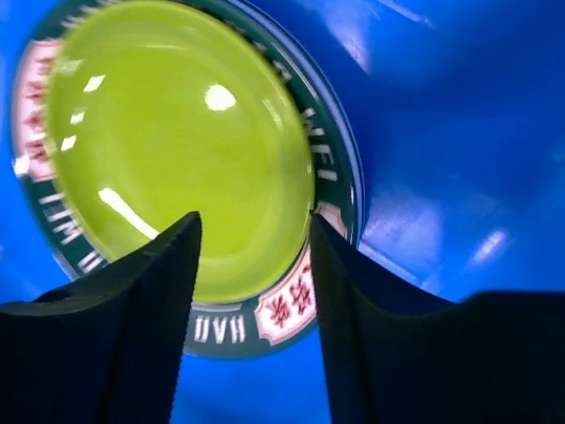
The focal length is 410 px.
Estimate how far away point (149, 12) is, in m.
0.17
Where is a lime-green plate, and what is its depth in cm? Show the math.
Location: (173, 122)
Edge pixels: (96, 12), (262, 290)
Apparent size = √((262 − 96)² + (290 − 12)²) = 324 px
True size ≈ 14.9 cm
Depth = focal length × true size / apparent size = 410 × 14.9 / 324 = 18.9 cm
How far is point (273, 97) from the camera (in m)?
0.16
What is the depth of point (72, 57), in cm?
19.7
